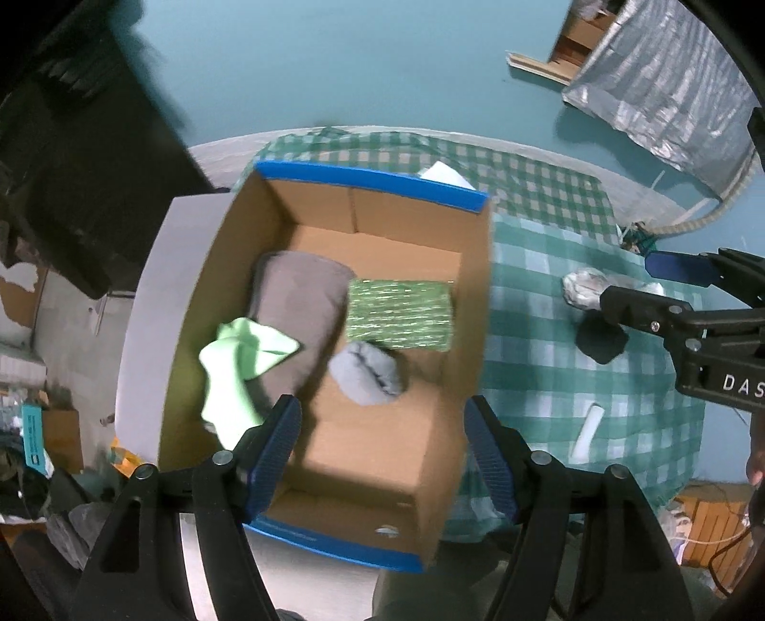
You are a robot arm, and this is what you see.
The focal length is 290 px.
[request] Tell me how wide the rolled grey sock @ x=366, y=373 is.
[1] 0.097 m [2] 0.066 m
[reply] [2] 0.066 m
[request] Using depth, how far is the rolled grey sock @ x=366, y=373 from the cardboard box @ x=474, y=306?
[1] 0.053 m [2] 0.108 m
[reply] [2] 0.108 m
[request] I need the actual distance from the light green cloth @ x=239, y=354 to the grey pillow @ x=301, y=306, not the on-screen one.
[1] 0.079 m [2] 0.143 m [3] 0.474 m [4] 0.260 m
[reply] [1] 0.079 m
